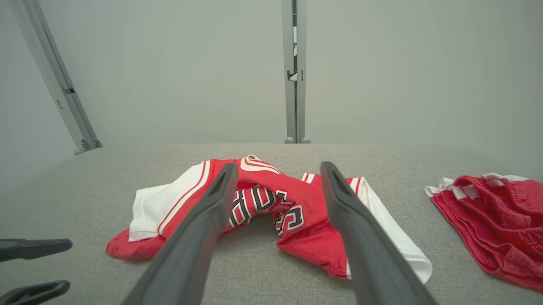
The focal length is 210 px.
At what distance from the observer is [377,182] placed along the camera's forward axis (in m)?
0.35

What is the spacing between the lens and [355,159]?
0.42m

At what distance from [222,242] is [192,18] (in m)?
0.79

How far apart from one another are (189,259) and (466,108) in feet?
3.26

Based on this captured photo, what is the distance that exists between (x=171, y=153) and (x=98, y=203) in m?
0.19

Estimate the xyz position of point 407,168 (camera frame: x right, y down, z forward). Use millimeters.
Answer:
(254, 30, 384)

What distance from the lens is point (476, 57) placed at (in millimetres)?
644

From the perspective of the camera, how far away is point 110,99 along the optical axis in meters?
0.93

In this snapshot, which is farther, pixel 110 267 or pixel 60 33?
pixel 60 33

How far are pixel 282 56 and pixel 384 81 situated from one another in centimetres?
37.1

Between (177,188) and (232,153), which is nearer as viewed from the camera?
(177,188)

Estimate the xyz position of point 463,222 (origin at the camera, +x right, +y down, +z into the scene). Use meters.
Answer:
(0.241, 0.088, 0.252)

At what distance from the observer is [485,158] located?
42.5 centimetres

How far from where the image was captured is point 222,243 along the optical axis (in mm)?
258

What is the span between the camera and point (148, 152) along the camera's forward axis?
1.709 feet

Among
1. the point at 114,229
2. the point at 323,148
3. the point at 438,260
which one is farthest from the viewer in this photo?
the point at 323,148

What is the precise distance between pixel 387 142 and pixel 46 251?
912mm

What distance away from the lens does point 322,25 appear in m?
0.68

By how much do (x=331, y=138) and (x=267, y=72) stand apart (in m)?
0.37

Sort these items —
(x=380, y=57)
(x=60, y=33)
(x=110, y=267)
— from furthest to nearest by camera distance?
(x=60, y=33), (x=380, y=57), (x=110, y=267)

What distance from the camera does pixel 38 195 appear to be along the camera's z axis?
38.5 centimetres

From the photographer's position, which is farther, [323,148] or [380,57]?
[380,57]

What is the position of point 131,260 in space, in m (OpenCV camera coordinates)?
(-0.169, 0.131, 0.249)
